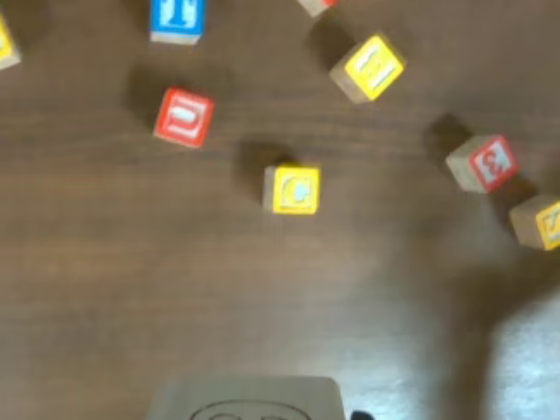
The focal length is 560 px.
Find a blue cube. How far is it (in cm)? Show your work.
Pixel: (178, 7)
Opposite edges: (151, 11), (204, 11)
Apparent size = 204 - 151 = 53 px
True size ≈ 3.3 cm
Depth = focal length × true size / apparent size = 560 × 3.3 / 53 = 34.9 cm
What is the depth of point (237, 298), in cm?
41.2
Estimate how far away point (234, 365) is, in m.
0.42
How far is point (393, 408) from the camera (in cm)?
45.1
